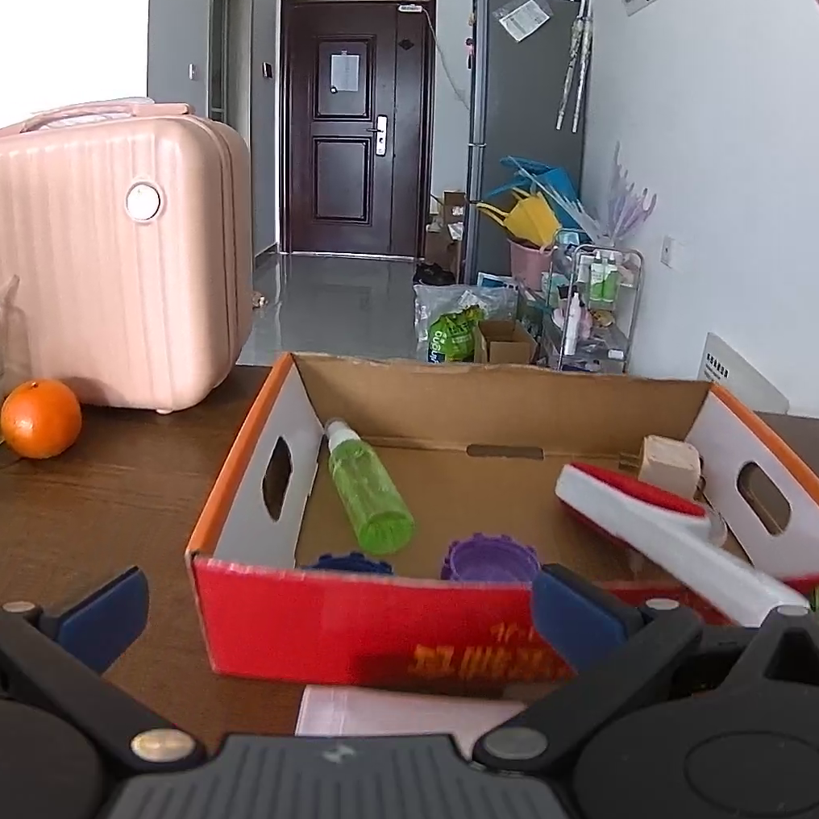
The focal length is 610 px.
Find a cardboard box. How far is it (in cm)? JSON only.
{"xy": [507, 643], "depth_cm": 22.4}
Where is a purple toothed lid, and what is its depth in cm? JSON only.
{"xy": [487, 559], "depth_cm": 30.2}
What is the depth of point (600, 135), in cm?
227.9
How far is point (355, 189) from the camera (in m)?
4.439
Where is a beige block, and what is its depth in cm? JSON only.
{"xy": [672, 462], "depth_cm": 36.3}
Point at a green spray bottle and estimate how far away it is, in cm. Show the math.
Location: (366, 490)
Opposite edges: (339, 497), (390, 476)
Size in pixels = √((390 − 339)² + (497 − 476)²) = 55 px
True size ≈ 3.2 cm
Depth = focal length × true size ÷ size in pixels = 610 × 3.2 ÷ 55 = 35.5 cm
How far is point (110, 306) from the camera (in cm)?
42.8
